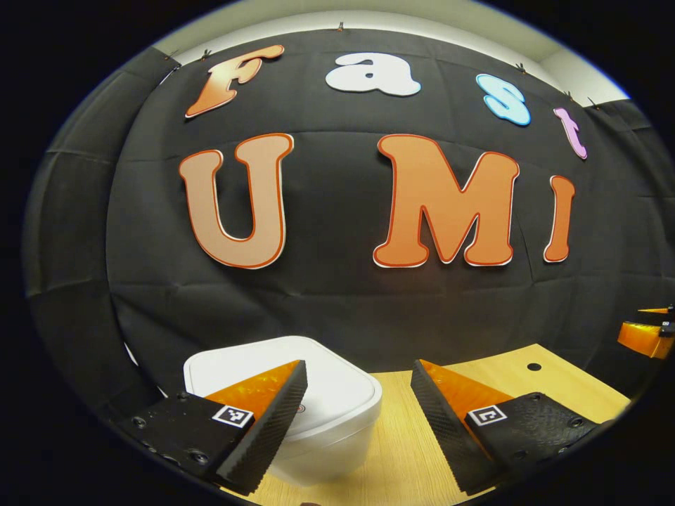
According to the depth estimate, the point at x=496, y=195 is thirty-eight centimetres from the camera.
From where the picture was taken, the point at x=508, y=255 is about forty-two centimetres away.
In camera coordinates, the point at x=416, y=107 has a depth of thirty-seven centimetres.
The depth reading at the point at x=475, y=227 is forty-one centimetres.
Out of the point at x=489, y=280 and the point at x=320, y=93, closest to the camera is the point at x=320, y=93.
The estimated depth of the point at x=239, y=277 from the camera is forty-seven centimetres.
